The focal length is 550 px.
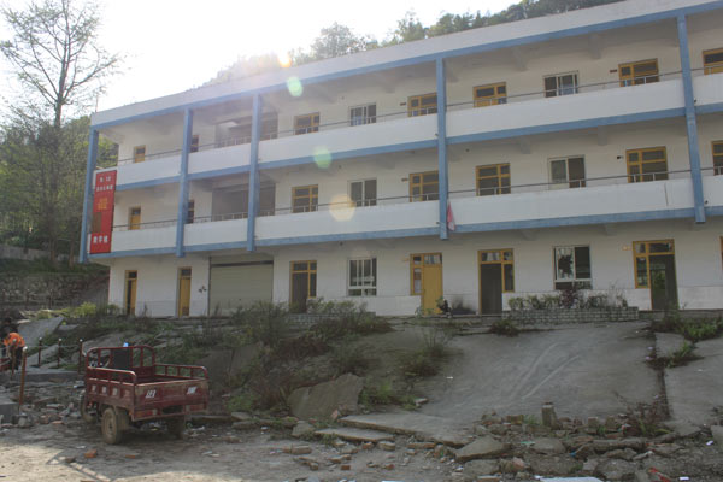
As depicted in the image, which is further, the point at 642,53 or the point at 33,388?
the point at 642,53

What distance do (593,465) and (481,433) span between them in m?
1.97

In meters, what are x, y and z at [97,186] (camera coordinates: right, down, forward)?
(-14.08, -2.92, 29.22)

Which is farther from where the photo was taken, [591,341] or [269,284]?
[269,284]

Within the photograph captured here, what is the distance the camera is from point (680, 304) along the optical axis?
1764cm

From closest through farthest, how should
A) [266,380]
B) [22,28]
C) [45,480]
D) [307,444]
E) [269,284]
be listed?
[45,480], [307,444], [266,380], [269,284], [22,28]

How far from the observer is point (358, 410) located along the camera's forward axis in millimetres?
10633

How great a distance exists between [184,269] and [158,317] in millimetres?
2678

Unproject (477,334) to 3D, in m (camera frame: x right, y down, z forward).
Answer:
(3.30, 2.65, 15.57)

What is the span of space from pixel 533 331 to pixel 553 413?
24.3 ft

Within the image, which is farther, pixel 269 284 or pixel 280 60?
pixel 280 60

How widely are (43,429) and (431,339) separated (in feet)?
28.3

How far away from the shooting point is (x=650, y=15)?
18.7 metres

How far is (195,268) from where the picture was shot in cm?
2705

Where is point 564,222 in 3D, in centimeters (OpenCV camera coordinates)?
(695, -64, 1878)

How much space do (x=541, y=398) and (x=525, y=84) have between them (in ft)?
49.1

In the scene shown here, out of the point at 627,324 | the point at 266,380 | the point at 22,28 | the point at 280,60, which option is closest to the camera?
the point at 266,380

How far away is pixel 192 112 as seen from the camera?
2691 cm

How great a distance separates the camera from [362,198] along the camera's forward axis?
23.8 meters

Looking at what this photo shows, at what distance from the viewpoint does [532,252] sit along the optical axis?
2045 cm

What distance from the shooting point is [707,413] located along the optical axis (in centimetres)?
796

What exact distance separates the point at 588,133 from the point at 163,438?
17.1 meters

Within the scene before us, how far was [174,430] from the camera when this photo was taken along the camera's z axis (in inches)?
390
